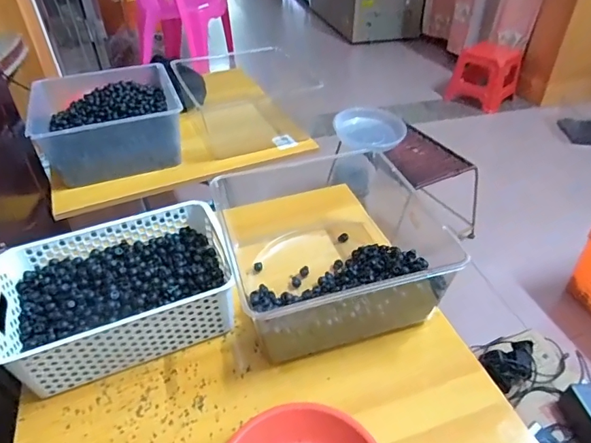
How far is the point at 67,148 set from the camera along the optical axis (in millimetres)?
905

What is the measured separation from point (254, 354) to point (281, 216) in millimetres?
307

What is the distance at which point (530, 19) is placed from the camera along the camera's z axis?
2.294 meters

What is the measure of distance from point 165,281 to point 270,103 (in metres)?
0.757

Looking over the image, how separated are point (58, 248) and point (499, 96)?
2.197 m

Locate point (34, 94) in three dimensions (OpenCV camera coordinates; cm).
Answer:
(-60.2, -29.2, 102.1)

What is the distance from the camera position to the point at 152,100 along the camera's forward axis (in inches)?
41.55

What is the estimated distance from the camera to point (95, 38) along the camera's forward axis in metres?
2.506

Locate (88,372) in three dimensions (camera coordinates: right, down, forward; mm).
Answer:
(-270, 197, 576)

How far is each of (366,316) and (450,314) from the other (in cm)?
92.9

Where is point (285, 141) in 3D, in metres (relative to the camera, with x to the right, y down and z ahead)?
(-0.025, -0.198, 1.092)

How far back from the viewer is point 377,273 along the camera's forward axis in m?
0.647

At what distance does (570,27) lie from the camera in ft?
7.178

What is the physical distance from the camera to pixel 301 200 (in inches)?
33.76

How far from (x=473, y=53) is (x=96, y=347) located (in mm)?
2313

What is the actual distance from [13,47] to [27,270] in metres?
1.158

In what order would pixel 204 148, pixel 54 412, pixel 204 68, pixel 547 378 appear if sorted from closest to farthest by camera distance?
pixel 54 412
pixel 547 378
pixel 204 148
pixel 204 68

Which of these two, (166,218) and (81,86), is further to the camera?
(81,86)

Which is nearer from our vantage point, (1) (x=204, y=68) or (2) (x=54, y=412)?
(2) (x=54, y=412)

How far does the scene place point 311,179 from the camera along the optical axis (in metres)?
1.580

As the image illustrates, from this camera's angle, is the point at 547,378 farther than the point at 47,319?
Yes

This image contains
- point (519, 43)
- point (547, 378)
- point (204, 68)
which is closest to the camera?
point (547, 378)

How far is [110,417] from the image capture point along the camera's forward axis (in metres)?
0.558
